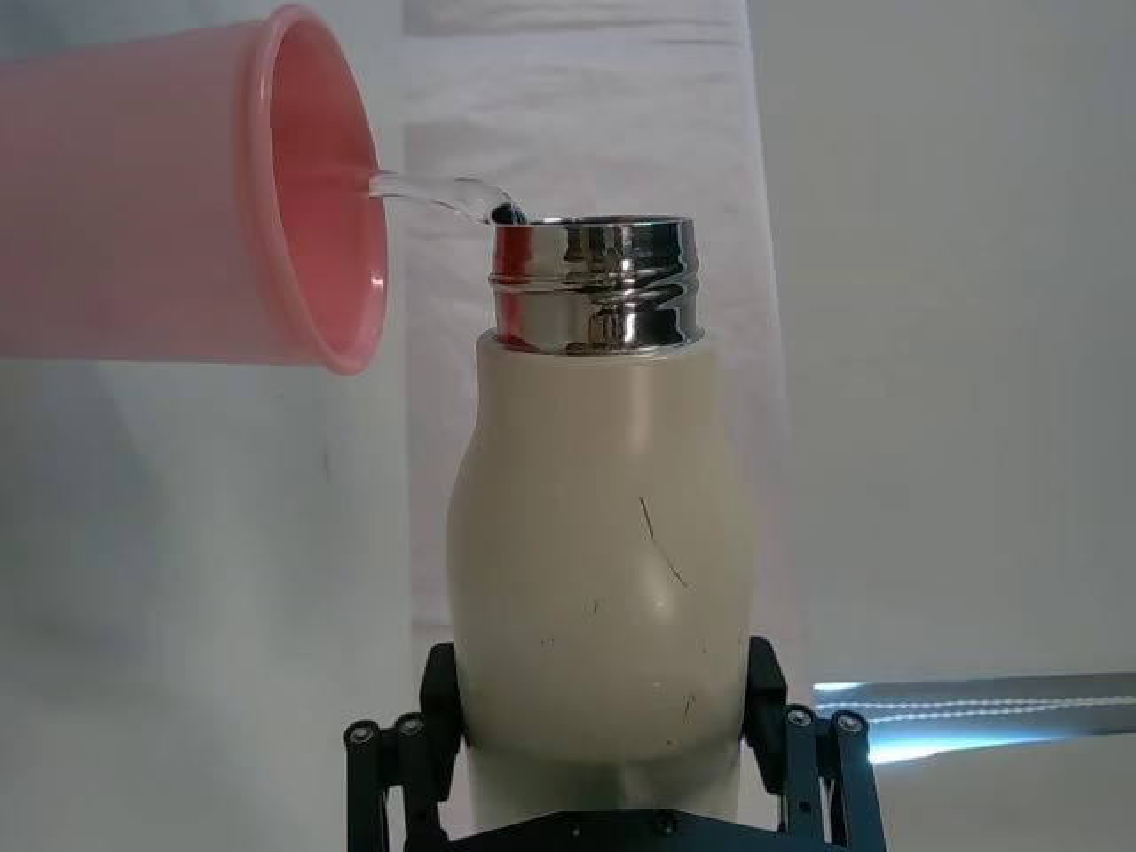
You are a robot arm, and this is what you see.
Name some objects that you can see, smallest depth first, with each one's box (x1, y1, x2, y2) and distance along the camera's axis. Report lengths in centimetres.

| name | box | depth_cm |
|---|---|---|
| white cloth | [0, 0, 414, 852] | 23.1 |
| white cloth | [405, 0, 808, 689] | 62.2 |

